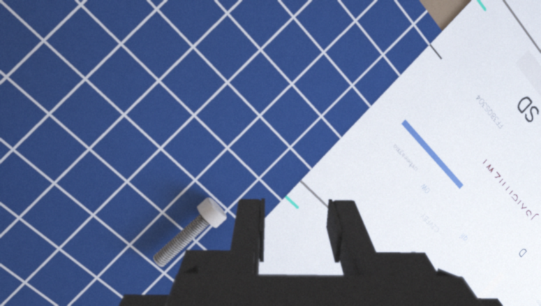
Query: how far do I still have to push forward to be even with the sheet of paper located at 440,162
A: 8.9 cm
B: 28.9 cm
C: 19.5 cm
D: 13.1 cm
Result: A
Query: Give the along-axis distance from the fingertip plane to the bolt located at 190,231.
A: 4.5 cm
B: 6.5 cm
Result: A
Query: What translation of the gripper, in its own frame, lands the fingertips on point 127,217?
A: right by 8.5 cm / up by 3.5 cm / forward by 5.1 cm
B: right by 8.5 cm / down by 3.5 cm / forward by 5.1 cm
C: left by 8.5 cm / up by 3.5 cm / forward by 5.1 cm
D: left by 8.5 cm / down by 3.5 cm / forward by 5.1 cm
Result: D
Query: Before approaching point 297,12, how far must I move horizontally and vertically to be lined up?
A: right by 0.5 cm / up by 6.6 cm
B: right by 0.5 cm / down by 6.6 cm
Result: A
Query: How much left-right adjustment before the fingers are lined up with the sheet of paper located at 440,162?
A: right by 9.5 cm
B: left by 9.5 cm
Result: A
Query: Point 102,192 closer than 7 cm to the fingertips?
A: No
B: Yes
Result: A
Query: Say the depth of point 297,12.
A: 12.6 cm
B: 8.2 cm
C: 19.2 cm
D: 5.4 cm
Result: C
